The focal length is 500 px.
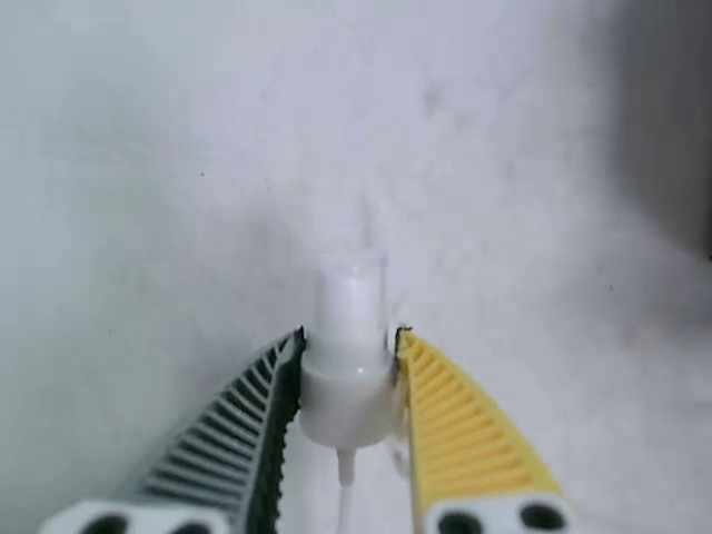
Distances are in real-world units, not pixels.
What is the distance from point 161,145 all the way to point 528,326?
15.1cm

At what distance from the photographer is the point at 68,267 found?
0.190 metres

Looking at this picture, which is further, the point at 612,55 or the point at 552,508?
the point at 612,55

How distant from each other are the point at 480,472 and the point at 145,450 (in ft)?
0.428

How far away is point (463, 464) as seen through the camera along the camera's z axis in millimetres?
88

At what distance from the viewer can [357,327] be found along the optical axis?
121 mm

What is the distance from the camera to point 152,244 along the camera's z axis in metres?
0.187

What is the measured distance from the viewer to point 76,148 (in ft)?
0.659

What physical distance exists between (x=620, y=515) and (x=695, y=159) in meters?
0.116

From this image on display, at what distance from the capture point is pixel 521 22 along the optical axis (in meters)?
0.185

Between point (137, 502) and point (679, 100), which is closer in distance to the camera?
point (137, 502)

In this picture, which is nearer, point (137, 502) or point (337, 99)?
point (137, 502)

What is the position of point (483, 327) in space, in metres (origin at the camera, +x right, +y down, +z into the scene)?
(0.041, 0.019, 0.164)

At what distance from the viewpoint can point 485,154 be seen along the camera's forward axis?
0.176 meters

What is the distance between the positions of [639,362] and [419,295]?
0.230 feet

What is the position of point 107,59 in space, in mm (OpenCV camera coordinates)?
(-103, -87, 208)

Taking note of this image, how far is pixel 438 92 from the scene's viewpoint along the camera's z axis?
7.24 inches
